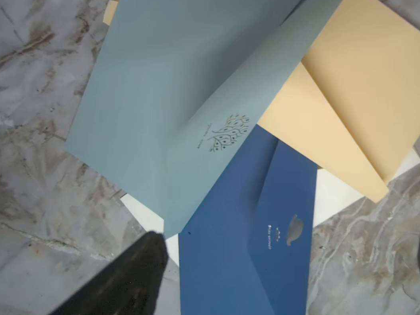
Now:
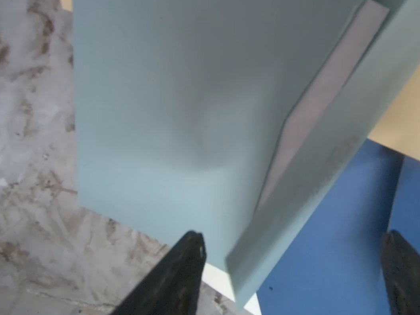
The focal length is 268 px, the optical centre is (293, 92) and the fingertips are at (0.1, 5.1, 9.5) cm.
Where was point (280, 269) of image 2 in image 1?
[198, 217]
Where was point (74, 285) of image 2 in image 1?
[34, 218]
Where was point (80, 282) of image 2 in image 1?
[40, 216]
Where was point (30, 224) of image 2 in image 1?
[18, 159]
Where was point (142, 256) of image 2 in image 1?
[98, 198]
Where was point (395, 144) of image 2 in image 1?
[272, 131]
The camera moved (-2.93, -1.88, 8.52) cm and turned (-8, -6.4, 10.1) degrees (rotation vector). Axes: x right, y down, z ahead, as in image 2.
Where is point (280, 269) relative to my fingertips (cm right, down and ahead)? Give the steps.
Same point in image 1: (198, 217)
Lens distortion: small
Without the rotation = (198, 217) rotated by (8, 6.4, -10.1) degrees = (253, 182)
Disparity in y = 182 - 269 = -87 px
Pixels from centre = 182 - 92 = 90 px
Depth = (focal length · move down - pixels from centre · move ahead) / disparity = (268 · (-1.88) - 90 · 8.52) / (-87) = (-503.84 - 766.8) / (-87) = -1270.64 / (-87) = 14.6 cm
Right of the camera ≈ -0.7 cm
Down from the camera ≈ 9.0 cm
From the fingertips = (right, down, depth) - fingertips = (-0.7, 9.0, 14.6) - (0.1, 5.1, 9.5) = (-0.8, 3.9, 5.1) cm
Would the fingertips close on that exact spot? no
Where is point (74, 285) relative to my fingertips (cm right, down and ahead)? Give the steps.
Same point in image 1: (34, 218)
Lens distortion: small
Without the rotation = (34, 218) rotated by (8, 6.4, -10.1) degrees = (118, 201)
Disparity in y = 201 - 285 = -84 px
Pixels from centre = 201 - 92 = 109 px
Depth = (focal length · move down - pixels from centre · move ahead) / disparity = (268 · (-1.88) - 109 · 8.52) / (-84) = (-503.84 - 928.68) / (-84) = -1432.52 / (-84) = 17.1 cm
Right of the camera ≈ -14.0 cm
Down from the camera ≈ 11.6 cm
From the fingertips = (right, down, depth) - fingertips = (-14.0, 11.6, 17.1) - (0.1, 5.1, 9.5) = (-14.1, 6.5, 7.6) cm
Would the fingertips close on that exact spot? no
